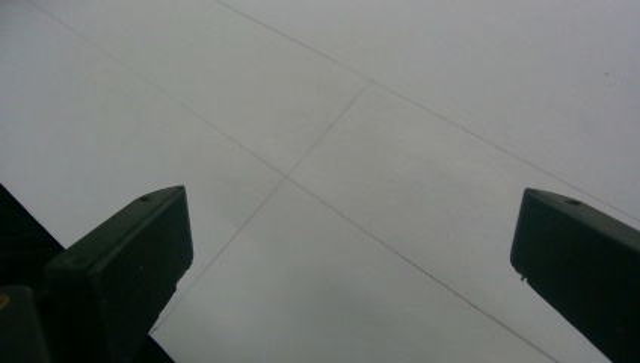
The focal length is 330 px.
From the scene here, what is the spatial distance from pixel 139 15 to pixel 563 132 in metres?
0.326

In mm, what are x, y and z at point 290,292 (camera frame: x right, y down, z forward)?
(-15, 58, 171)

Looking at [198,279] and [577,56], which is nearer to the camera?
[198,279]

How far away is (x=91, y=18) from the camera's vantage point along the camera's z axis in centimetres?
26.9

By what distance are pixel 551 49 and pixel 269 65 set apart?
204 millimetres

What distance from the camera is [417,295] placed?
6.62 inches

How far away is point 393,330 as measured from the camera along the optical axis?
16.2 centimetres

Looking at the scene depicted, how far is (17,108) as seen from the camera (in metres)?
0.231

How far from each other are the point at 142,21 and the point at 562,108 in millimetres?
317

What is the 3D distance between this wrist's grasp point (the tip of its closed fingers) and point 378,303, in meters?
0.081

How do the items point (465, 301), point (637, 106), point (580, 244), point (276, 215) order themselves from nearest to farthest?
point (580, 244)
point (465, 301)
point (276, 215)
point (637, 106)

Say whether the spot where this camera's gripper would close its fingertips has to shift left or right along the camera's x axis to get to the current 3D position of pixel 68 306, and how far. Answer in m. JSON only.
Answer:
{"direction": "left", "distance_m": 0.050}

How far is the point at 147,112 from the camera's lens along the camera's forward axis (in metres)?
0.225

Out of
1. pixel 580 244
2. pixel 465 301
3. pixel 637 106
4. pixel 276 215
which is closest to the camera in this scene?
pixel 580 244

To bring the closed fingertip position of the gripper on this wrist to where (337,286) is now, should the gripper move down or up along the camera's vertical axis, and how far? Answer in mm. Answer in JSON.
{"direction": "down", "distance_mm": 49}

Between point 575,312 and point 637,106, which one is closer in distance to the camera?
point 575,312

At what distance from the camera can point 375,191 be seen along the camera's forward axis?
19.3cm

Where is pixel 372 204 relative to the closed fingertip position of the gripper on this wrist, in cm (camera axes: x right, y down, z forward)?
(2.2, 0.7, 7.8)

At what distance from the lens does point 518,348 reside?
156 millimetres

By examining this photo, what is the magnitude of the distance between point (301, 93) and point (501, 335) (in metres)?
0.182

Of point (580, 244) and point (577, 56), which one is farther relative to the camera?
point (577, 56)

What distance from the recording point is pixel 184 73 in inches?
9.42

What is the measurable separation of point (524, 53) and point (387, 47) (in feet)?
0.320

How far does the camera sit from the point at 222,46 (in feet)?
0.817

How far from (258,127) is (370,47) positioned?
10.4cm

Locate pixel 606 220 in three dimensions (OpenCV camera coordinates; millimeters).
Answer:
(65, 9, 74)

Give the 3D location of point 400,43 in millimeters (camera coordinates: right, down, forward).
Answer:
(60, -102, 243)
